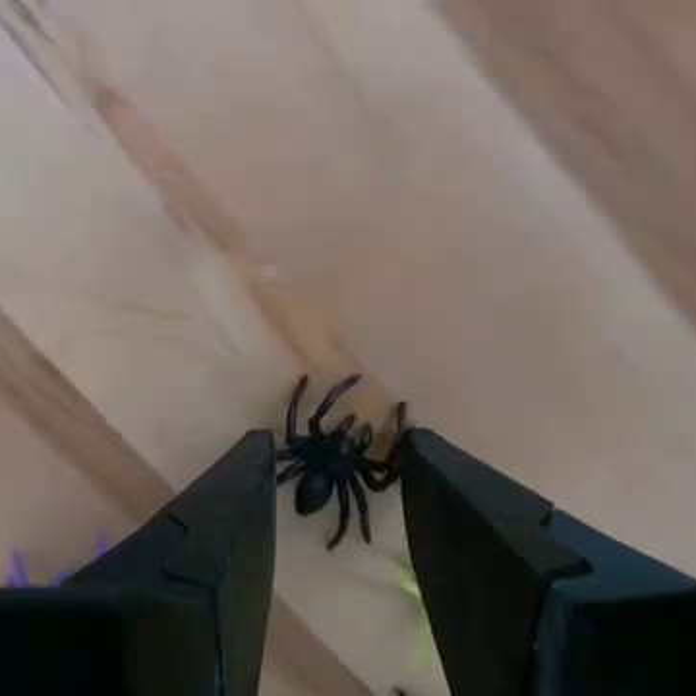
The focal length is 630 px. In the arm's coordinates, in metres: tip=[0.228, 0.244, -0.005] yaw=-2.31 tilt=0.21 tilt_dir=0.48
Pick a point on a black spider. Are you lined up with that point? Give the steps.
Black spider: pixel (331, 470)
Where the gripper would land: (354, 440)
Offset right in the image ≈ -0.005 m
Offset up in the image ≈ -0.007 m
Image right, in the arm's axes = (cos(yaw), sin(yaw)) = (cos(-2.31), sin(-2.31)) = (-0.674, -0.739)
Image up, in the arm's axes = (-sin(yaw), cos(yaw)) = (0.739, -0.674)
Move = offset right × image right + offset up × image up = -0.005 × (-0.674, -0.739) + (-0.007) × (0.739, -0.674) = (-0.002, 0.008) m
Goal = tip + move = (0.228, 0.244) + (-0.002, 0.008) = (0.226, 0.252) m
Distance to move = √((-0.002)² + 0.008²) = 0.008 m
Lined up (within 0.02 m)? 0.008 < 0.02, so yes
